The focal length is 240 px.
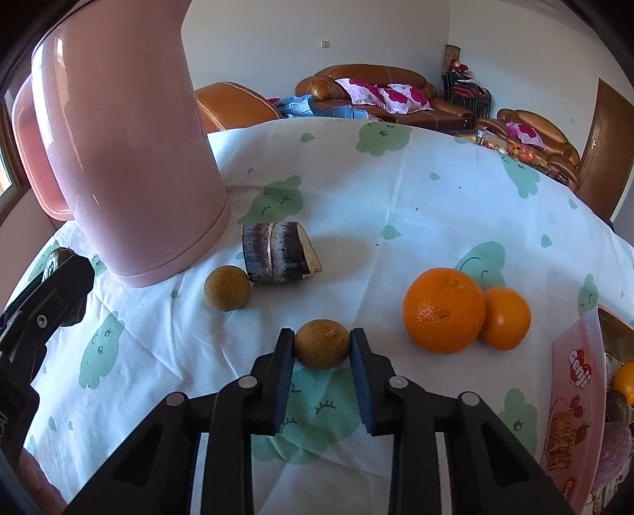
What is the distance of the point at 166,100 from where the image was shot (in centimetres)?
10.1

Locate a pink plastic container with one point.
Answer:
(575, 396)

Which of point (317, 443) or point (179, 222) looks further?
point (179, 222)

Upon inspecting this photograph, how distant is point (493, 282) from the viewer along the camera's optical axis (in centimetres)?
14.5

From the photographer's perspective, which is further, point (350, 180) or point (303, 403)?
point (350, 180)

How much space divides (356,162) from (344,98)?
219.9 cm

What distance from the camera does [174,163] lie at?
13.0cm

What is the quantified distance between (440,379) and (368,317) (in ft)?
0.183

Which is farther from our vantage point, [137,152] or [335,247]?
[335,247]

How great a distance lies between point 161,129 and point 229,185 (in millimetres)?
114

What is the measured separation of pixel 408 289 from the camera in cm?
12.6

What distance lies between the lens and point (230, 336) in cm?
13.0

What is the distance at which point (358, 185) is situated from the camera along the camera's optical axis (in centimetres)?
18.5

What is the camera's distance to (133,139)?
98mm

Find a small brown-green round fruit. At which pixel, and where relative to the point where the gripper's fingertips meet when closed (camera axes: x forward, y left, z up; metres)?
[322,344], offset (-0.023, 0.000, 0.005)

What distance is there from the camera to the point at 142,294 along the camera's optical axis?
0.501ft

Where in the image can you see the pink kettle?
[119,151]

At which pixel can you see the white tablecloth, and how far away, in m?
[396,198], 0.177 m

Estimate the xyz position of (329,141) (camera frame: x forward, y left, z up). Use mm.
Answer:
(195, -9, 118)

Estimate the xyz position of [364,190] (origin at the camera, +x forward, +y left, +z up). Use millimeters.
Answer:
(184, -36, 65)

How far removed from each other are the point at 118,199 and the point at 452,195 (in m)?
0.244
